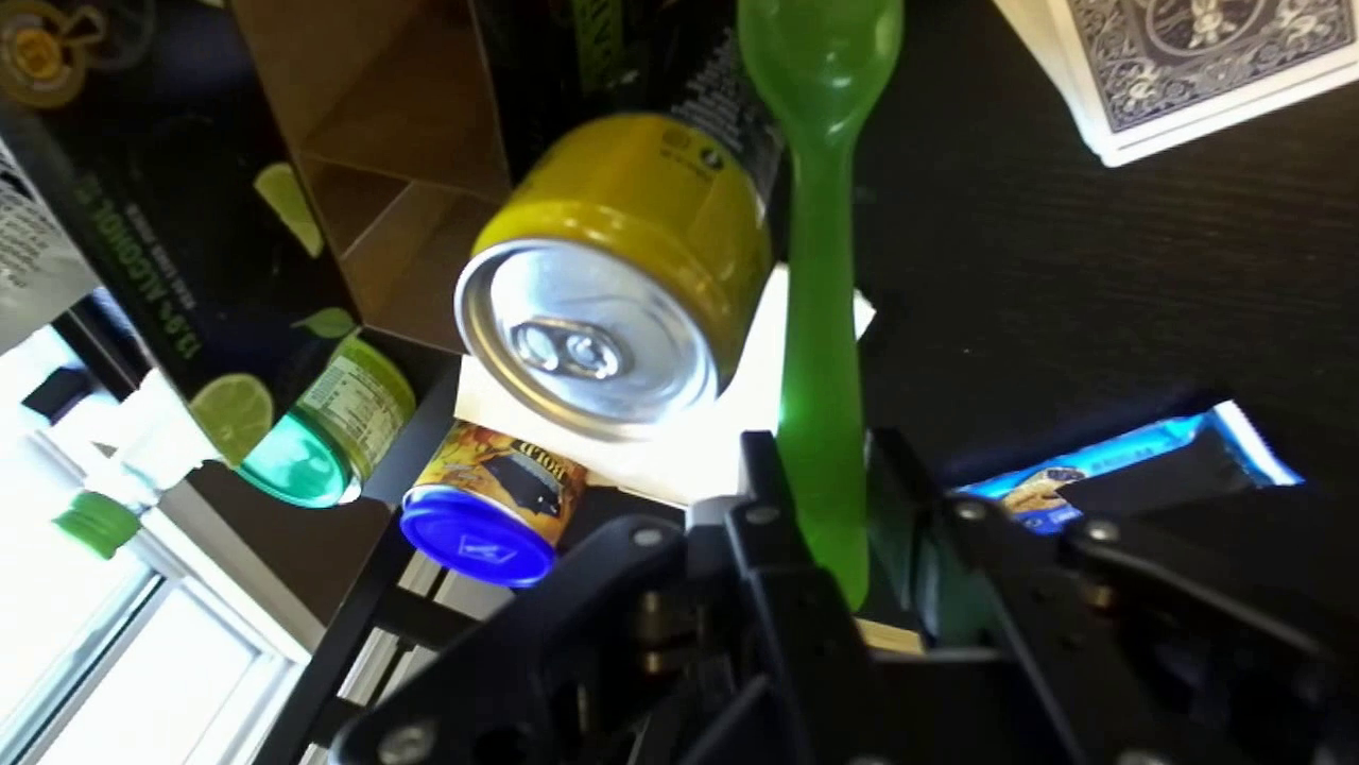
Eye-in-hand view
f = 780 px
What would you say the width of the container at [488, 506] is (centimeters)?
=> roughly 7.6 cm
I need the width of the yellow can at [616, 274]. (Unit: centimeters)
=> I'd estimate 5.2 cm.
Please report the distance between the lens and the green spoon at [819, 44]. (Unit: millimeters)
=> It's about 156 mm away.
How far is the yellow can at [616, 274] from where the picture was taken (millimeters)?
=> Around 135 mm.
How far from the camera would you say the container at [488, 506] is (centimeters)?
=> That's 38.6 cm.
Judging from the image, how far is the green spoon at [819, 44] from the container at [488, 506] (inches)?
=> roughly 11.4 in
